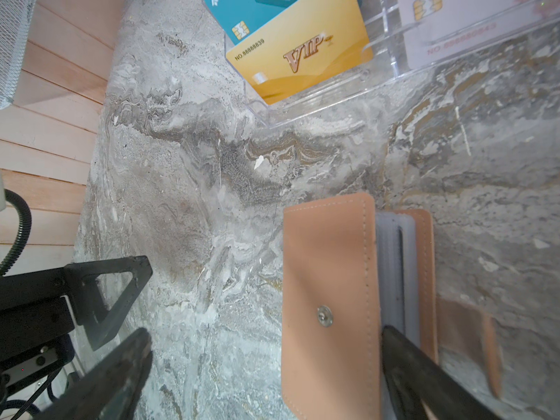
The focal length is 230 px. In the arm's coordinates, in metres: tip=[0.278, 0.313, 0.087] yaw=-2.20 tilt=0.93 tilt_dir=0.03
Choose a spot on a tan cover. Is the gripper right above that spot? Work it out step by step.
Tan cover: at (329, 356)
Spot straight below the gripper: (307, 320)
Gap right in the picture ≈ 0.014 m
Gap up in the picture ≈ -0.012 m
Picture right, in the arm's axes = (cos(yaw), sin(yaw)) = (cos(-2.20), sin(-2.20)) = (-0.589, -0.808)
Picture up, in the arm's axes = (-sin(yaw), cos(yaw)) = (0.808, -0.589)
Move = gap right × picture right + gap up × picture up = 0.014 × (-0.589, -0.808) + (-0.012) × (0.808, -0.589) = (-0.018, -0.004) m
Target = tip + move = (0.278, 0.313) + (-0.018, -0.004) = (0.260, 0.309) m
Distance to move = √((-0.018)² + (-0.004)²) = 0.018 m
Lined up (within 0.02 m)? 0.018 < 0.02, so yes
